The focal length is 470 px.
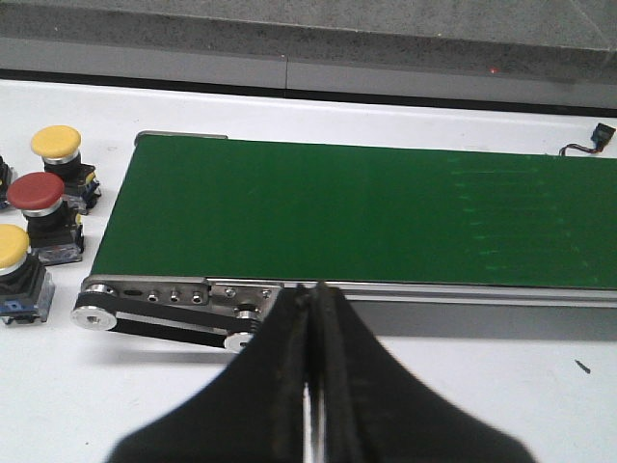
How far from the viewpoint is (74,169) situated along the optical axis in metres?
0.409

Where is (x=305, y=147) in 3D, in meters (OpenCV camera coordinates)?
(-0.004, -0.056, 0.421)

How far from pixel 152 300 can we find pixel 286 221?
4.33 inches

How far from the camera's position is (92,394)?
32.7cm

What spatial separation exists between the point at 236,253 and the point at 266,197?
6.0 centimetres

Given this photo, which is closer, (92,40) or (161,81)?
(92,40)

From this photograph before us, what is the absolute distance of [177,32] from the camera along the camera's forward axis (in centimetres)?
52.7

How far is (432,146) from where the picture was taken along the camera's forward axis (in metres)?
0.553

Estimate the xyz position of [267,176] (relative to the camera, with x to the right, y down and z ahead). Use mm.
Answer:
(-35, -28, 392)

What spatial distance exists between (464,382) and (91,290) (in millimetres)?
273

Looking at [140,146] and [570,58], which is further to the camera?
[570,58]

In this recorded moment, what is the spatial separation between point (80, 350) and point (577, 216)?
40.1 cm

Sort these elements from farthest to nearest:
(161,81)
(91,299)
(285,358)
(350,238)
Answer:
(161,81)
(350,238)
(91,299)
(285,358)

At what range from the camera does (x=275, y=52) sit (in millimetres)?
548

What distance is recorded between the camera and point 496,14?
1.945 ft

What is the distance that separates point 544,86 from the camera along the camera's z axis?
1.957 ft

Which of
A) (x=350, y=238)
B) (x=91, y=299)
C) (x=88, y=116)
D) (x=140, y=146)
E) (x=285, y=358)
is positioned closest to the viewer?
(x=285, y=358)

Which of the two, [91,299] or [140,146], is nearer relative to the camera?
[91,299]

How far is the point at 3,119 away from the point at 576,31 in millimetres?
674

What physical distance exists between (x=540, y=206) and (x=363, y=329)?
355 mm

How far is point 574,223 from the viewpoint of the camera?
38.4cm

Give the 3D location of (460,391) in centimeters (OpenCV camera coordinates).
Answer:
(11.2, 13.4, 35.3)

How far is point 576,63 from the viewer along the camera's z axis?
55.8 cm
